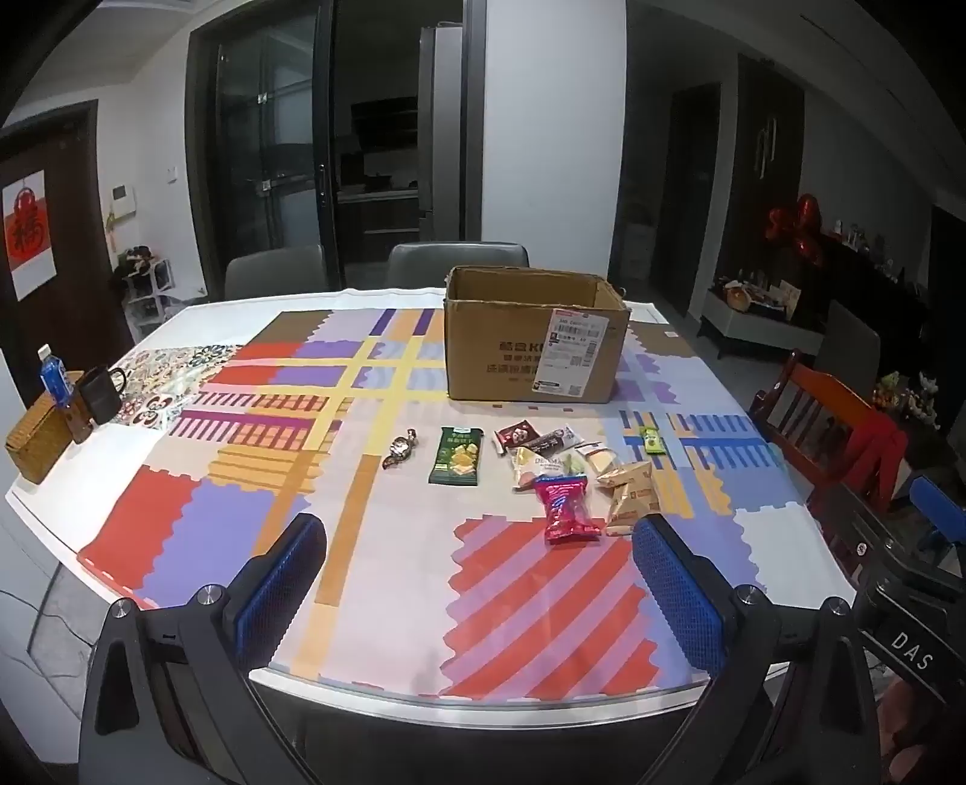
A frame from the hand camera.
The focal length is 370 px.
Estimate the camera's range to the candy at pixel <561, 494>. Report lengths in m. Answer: About 0.361m.
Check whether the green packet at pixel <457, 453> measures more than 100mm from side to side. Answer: No.
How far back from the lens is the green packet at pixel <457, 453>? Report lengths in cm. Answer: About 42.9cm.
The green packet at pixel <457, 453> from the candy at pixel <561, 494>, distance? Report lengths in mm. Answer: About 132mm.
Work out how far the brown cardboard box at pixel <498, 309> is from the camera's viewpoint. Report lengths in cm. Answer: About 43.7cm.
